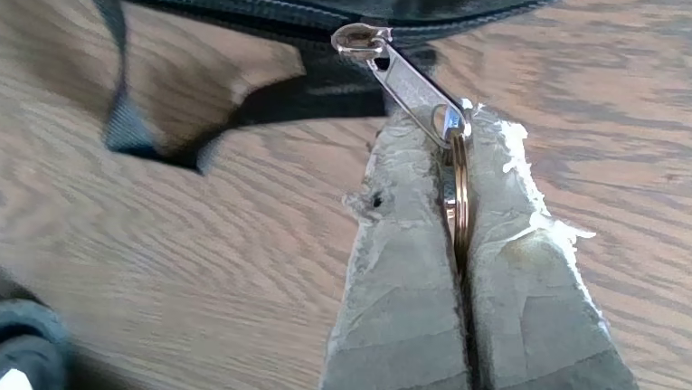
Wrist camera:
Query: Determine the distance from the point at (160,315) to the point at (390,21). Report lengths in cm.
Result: 40.3 centimeters
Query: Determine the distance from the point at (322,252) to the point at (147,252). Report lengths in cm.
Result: 13.9 centimeters
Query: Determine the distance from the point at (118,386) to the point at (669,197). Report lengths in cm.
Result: 47.0 centimeters
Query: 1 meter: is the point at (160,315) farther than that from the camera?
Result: Nope
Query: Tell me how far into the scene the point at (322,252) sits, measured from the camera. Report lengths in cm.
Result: 37.8 centimeters
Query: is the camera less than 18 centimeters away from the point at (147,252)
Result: Nope
